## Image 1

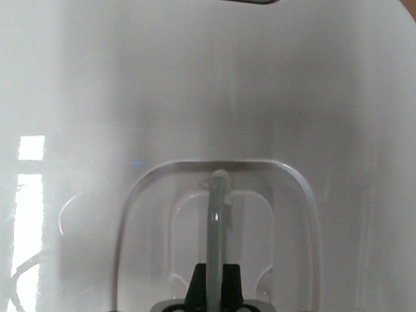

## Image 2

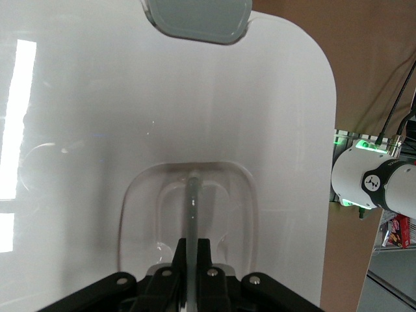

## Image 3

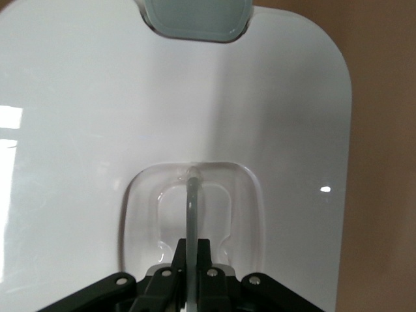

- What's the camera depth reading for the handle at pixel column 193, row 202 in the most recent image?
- 169 millimeters
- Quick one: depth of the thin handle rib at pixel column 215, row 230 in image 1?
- 171 millimeters
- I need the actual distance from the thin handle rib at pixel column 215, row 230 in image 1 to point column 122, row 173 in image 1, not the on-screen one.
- 65 millimeters
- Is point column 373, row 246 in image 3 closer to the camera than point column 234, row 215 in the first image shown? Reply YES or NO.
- NO
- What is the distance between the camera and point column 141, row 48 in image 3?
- 188 millimeters
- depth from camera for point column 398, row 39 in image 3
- 360 millimeters
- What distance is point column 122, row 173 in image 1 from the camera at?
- 204 millimeters
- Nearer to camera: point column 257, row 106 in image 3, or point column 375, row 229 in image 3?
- point column 257, row 106 in image 3
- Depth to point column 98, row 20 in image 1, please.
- 194 millimeters
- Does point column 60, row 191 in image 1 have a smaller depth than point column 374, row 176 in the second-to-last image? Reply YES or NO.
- YES
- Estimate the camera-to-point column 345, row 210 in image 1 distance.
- 219 millimeters
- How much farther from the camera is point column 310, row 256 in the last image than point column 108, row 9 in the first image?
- 39 millimeters
